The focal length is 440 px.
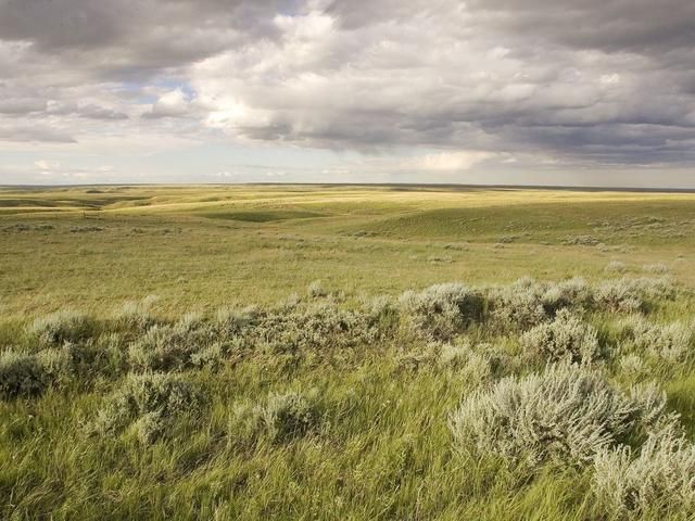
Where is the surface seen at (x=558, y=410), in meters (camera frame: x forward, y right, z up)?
(3.21, 1.54, -1.10)

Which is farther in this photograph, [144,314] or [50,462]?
[144,314]

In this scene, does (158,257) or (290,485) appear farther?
(158,257)

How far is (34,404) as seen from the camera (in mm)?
3854

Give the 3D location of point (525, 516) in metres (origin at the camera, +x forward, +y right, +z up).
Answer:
(2.49, 1.01, -1.45)

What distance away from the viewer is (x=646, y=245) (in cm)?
3778

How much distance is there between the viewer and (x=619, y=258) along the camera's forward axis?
2856 centimetres

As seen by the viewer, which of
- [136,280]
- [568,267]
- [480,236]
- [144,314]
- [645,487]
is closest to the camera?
[645,487]

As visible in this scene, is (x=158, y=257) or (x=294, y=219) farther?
(x=294, y=219)

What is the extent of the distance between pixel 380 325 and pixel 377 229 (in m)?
45.7

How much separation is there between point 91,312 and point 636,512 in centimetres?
980

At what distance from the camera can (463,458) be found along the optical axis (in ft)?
9.80

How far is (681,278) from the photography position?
19.4 meters

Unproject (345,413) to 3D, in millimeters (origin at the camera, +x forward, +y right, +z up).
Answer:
(3750, -14, -1302)

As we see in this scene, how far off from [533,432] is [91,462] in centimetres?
301

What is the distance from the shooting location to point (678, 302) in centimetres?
1012

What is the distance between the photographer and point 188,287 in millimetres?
14977

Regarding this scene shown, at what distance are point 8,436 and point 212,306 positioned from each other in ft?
26.7

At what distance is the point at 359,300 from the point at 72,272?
13516 millimetres

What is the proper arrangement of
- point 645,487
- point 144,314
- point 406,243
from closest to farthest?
1. point 645,487
2. point 144,314
3. point 406,243

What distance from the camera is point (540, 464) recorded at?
2992 mm

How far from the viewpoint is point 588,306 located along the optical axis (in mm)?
9250

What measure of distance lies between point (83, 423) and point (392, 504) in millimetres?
2493
